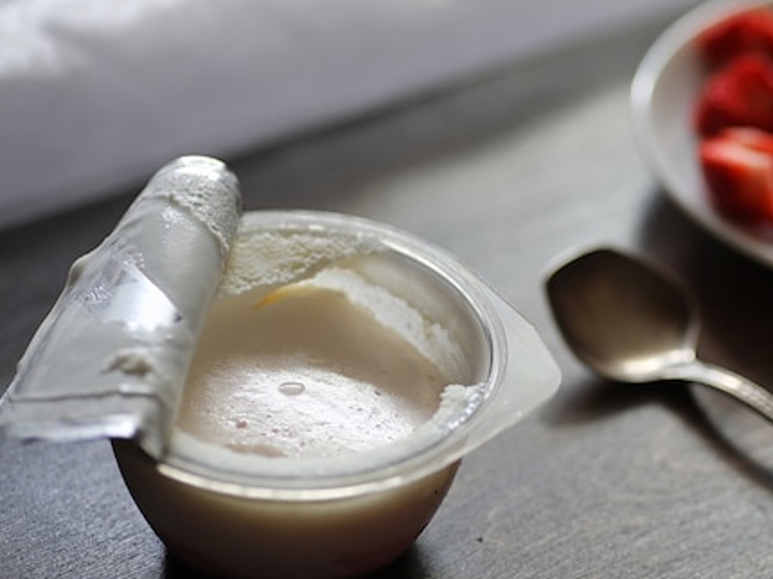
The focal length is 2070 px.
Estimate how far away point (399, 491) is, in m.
0.37
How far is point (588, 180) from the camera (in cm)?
51.7
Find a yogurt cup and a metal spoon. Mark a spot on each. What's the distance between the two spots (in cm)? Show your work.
Yogurt cup: at (329, 459), depth ≈ 35.9 cm
Metal spoon: at (662, 349), depth ≈ 45.7 cm
Offset in the image plane ≈ 6.5 cm
Depth offset = 45.7 - 35.9 = 9.8 cm
Distance = sqrt(offset in the image plane^2 + depth offset^2) = sqrt(6.5^2 + 9.8^2) = 11.8 cm
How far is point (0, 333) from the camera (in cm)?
44.4
